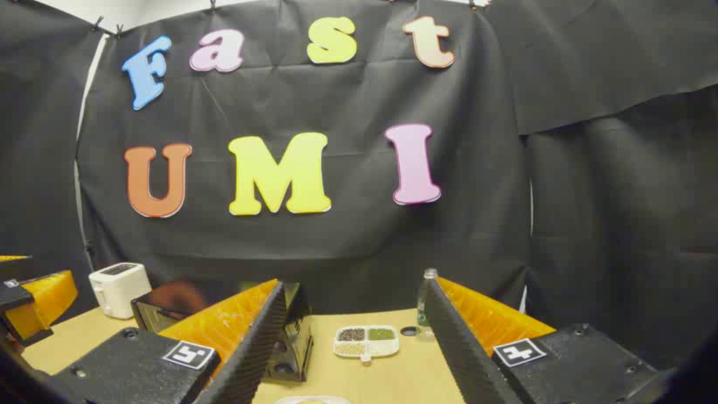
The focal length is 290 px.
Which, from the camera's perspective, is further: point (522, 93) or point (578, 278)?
point (522, 93)

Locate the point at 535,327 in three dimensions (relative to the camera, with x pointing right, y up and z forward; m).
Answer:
(0.073, -0.062, 0.089)

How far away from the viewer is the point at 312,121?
0.944 metres

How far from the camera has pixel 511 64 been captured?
88.7 centimetres

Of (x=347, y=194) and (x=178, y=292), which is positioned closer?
(x=178, y=292)

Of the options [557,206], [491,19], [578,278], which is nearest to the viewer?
[578,278]

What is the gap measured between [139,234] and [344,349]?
915 mm

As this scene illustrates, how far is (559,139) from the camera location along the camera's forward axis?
2.421 feet

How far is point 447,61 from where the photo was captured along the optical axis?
0.943 m

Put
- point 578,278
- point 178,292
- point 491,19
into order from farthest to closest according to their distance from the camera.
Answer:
point 491,19
point 578,278
point 178,292

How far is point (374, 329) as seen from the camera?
70.6 cm

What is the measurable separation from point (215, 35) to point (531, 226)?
1.547m

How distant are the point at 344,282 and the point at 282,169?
491 mm

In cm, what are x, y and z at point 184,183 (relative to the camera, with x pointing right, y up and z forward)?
(-64.6, 6.0, 89.3)

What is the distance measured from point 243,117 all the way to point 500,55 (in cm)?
109.1

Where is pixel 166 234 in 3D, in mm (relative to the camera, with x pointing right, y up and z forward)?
(-732, -164, 887)

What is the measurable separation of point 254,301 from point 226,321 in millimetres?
26

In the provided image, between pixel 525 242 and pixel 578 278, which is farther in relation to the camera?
pixel 525 242

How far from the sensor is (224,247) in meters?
0.914

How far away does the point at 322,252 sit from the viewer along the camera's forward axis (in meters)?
0.933

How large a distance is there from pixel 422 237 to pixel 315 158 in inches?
19.10

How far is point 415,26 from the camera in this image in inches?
36.79

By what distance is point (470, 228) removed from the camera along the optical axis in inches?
38.18
